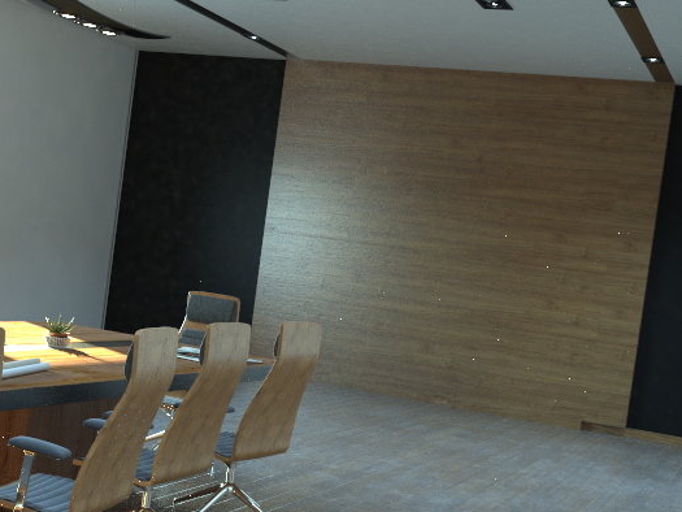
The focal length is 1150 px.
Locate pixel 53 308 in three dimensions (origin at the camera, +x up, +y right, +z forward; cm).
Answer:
(-62, -339, 1350)

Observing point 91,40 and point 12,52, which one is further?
point 91,40

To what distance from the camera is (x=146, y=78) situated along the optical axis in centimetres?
1444

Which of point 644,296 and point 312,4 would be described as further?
point 644,296

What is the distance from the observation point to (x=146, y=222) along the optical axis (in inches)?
565

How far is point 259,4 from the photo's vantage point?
10832 millimetres

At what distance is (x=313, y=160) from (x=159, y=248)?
233 centimetres

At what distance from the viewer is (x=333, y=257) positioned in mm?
13305

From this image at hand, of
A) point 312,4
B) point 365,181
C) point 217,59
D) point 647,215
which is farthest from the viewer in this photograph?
point 217,59

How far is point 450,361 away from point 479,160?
2243mm

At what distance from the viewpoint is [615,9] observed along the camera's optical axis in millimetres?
9300

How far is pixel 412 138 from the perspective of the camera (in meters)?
13.0

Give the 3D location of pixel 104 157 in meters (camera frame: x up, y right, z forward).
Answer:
(1.20, -2.90, 14.12)

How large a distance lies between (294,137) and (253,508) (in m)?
8.07

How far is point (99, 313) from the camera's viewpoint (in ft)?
47.3

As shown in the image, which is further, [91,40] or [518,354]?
[91,40]

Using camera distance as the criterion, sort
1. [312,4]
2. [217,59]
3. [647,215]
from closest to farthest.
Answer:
[312,4] → [647,215] → [217,59]

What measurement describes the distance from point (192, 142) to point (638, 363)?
5.91m

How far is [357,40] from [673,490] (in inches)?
219

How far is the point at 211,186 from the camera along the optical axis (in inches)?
553

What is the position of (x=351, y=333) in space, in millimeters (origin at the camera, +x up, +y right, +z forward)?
(-888, 118, 13181)

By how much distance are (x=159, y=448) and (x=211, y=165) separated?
9365mm

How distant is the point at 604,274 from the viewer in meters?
12.2
